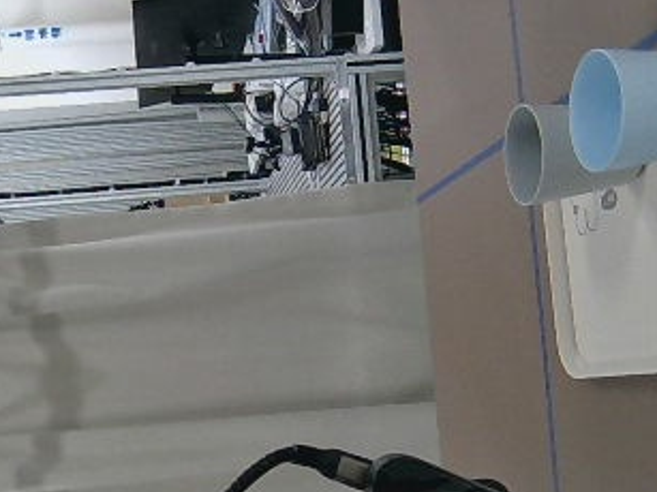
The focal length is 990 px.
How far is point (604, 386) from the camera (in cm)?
83.8
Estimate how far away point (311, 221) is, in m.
1.937
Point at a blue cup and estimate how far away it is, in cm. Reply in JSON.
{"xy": [647, 108], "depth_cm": 59.1}
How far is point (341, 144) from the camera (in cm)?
203.7
